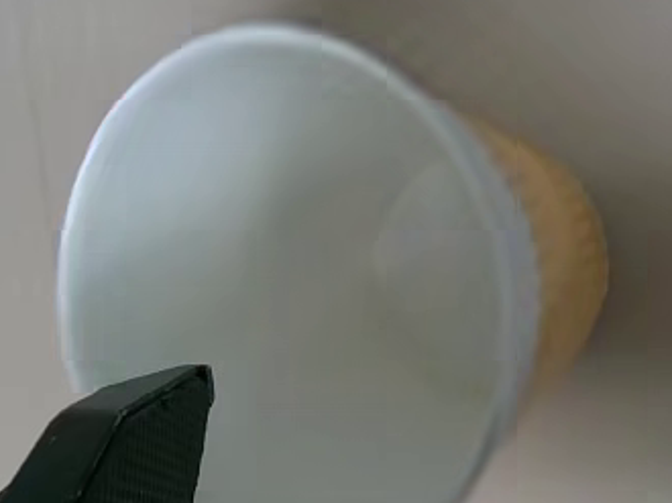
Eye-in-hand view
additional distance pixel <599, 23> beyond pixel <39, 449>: 9.2cm
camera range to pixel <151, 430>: 8.3cm
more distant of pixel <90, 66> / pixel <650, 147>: Pixel <90, 66>
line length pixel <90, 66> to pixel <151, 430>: 19.2cm
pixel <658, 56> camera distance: 16.0cm
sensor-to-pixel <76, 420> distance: 7.7cm
